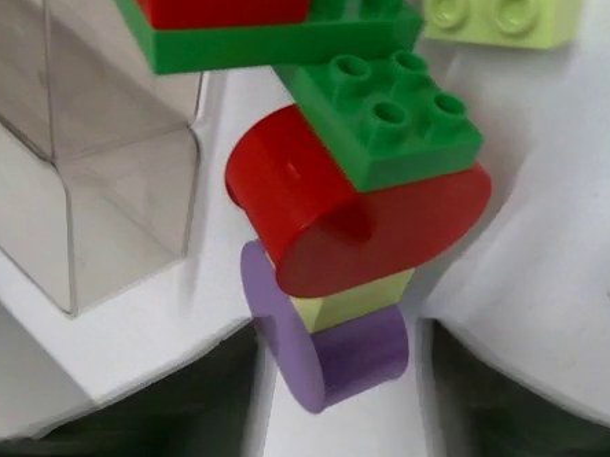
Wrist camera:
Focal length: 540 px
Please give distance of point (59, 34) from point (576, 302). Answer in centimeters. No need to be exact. about 17 centimeters
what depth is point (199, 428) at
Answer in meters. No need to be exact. about 0.09 meters
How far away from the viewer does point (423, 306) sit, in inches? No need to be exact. about 7 inches
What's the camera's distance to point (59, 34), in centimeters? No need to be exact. about 16 centimeters
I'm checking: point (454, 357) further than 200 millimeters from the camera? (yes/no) no
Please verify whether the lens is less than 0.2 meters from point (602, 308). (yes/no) yes
